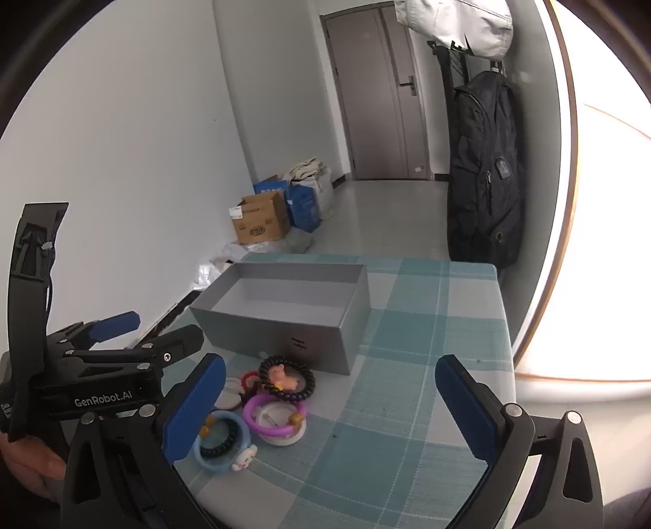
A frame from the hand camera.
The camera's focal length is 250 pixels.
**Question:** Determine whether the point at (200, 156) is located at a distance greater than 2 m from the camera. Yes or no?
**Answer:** No.

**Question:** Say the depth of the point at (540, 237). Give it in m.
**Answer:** 0.303

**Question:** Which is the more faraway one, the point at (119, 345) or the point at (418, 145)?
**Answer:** point at (418, 145)

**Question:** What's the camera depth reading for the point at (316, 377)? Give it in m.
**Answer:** 0.227

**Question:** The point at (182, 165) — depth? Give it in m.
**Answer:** 0.946

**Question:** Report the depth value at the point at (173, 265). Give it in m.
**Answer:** 1.009

